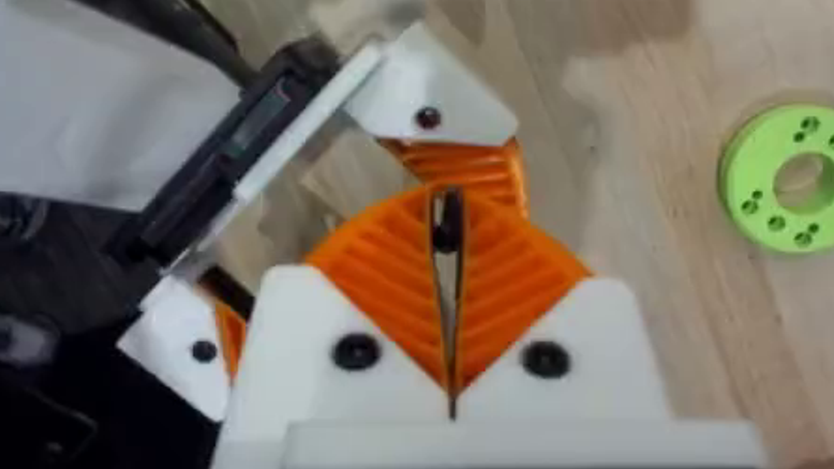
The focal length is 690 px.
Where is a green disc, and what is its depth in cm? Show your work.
Location: (797, 173)
Endpoints: (800, 105), (800, 252)
Size in pixels = 252 - 105 = 147 px
True size ≈ 8.8 cm
Depth = focal length * true size / size in pixels = 690 * 8.8 / 147 = 41.3 cm
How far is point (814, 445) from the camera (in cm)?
45.7
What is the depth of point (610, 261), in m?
0.436
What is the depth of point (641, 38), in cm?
40.3
